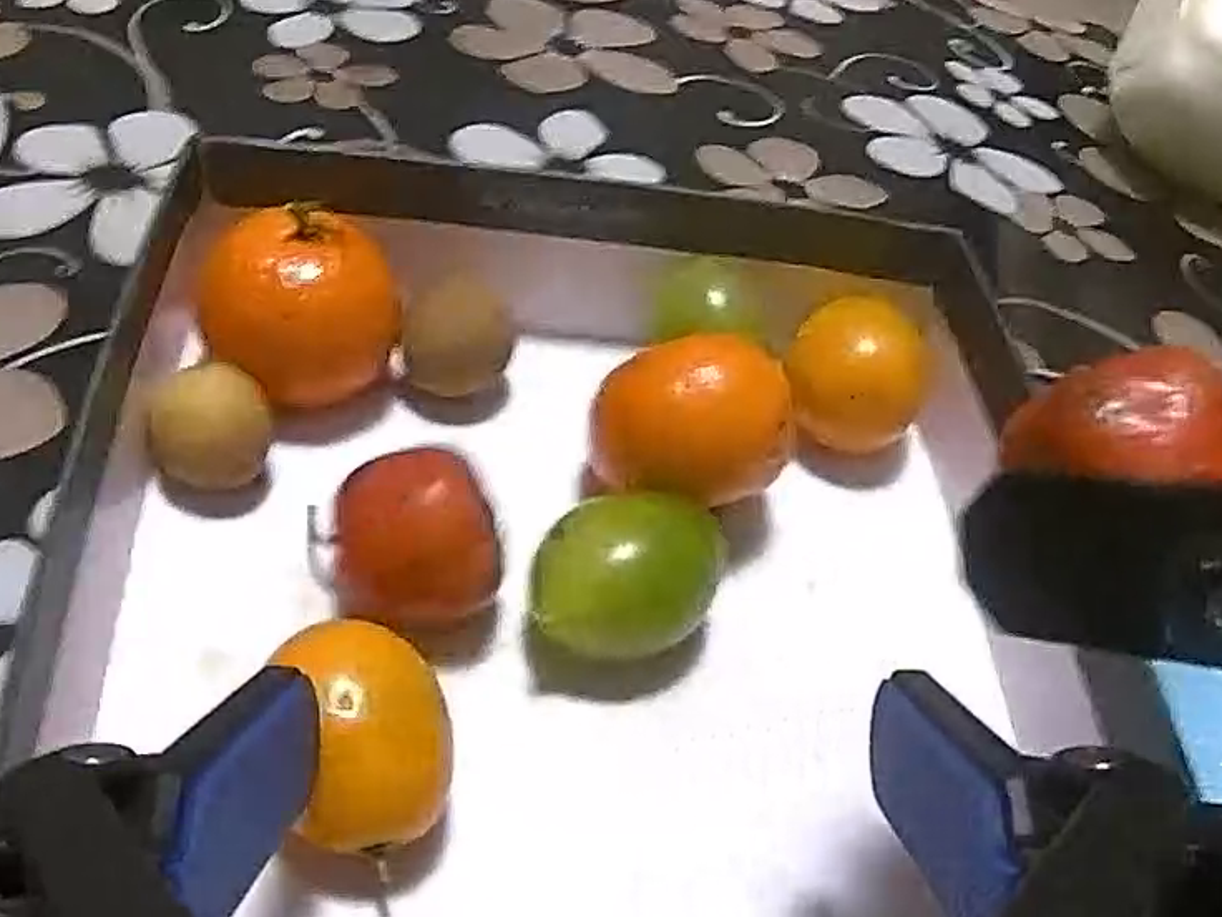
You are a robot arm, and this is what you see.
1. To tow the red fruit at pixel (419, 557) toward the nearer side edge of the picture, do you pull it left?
yes
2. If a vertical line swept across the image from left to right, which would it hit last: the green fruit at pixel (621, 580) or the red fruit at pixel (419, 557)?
the green fruit
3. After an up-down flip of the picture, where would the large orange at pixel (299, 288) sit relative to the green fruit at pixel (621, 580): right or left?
left
